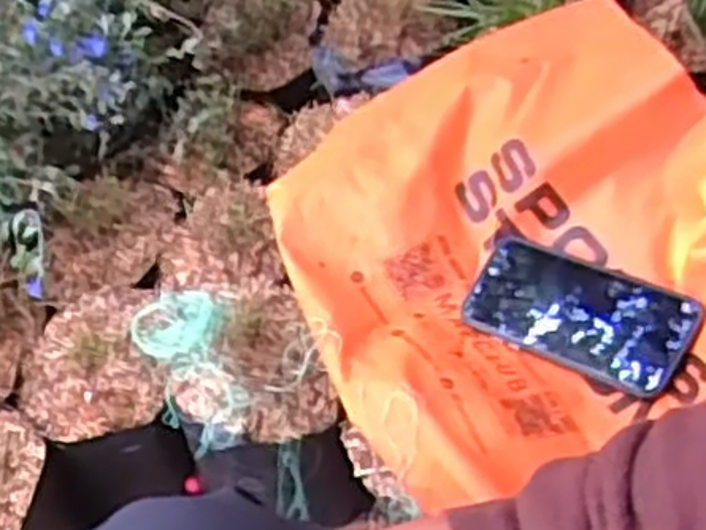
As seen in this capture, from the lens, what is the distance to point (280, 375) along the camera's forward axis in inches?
29.93

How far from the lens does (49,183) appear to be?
0.871 meters

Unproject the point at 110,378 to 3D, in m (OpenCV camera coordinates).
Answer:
(-0.199, 0.093, 0.817)

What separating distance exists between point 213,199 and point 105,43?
18.1 cm

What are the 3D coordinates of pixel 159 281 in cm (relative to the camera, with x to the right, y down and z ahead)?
(-17.4, 1.4, 90.2)

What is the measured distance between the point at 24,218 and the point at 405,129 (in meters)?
0.333

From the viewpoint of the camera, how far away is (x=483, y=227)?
802 millimetres

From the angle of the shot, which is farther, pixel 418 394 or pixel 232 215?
pixel 232 215

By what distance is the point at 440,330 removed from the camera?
2.499ft

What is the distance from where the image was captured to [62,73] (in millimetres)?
862

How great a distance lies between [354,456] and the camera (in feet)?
2.449

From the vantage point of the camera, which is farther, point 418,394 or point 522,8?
point 522,8

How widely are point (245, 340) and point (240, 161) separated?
10.08 inches

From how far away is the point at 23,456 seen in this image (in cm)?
79.0

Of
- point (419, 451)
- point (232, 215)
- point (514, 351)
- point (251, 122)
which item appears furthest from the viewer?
point (251, 122)

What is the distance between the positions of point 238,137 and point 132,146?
4.57 inches

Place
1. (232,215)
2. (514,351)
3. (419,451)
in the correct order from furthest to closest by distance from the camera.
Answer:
(232,215), (514,351), (419,451)

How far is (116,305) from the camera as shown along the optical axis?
0.872m

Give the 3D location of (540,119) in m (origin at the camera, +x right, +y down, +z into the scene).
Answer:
(0.133, -0.105, 0.792)

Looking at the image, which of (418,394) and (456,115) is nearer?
(418,394)

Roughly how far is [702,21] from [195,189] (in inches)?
17.84

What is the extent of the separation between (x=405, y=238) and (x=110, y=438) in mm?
283

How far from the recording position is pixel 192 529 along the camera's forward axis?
1.450 feet
